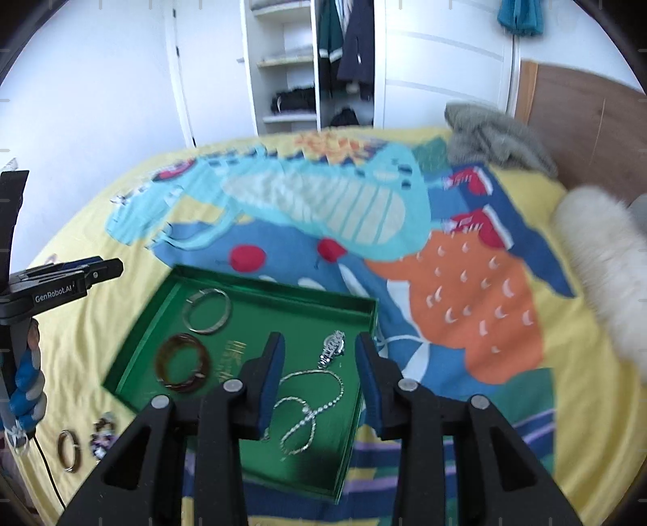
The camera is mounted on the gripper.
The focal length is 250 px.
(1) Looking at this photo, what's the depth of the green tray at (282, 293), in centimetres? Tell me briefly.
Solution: 31.2 centimetres from the camera.
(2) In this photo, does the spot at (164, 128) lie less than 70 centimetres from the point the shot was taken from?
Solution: no
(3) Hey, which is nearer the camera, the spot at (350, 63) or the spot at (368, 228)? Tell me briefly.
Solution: Going with the spot at (368, 228).
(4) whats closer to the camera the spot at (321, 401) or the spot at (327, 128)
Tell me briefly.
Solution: The spot at (321, 401), by the look of it.
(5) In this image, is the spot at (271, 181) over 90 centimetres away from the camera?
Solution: no
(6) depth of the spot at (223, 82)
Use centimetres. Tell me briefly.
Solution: I'd estimate 153.3 centimetres.
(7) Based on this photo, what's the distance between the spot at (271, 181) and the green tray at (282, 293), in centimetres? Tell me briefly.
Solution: My estimate is 34.8 centimetres.
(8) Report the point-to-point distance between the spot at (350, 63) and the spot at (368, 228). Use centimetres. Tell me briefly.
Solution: approx 113.9 centimetres
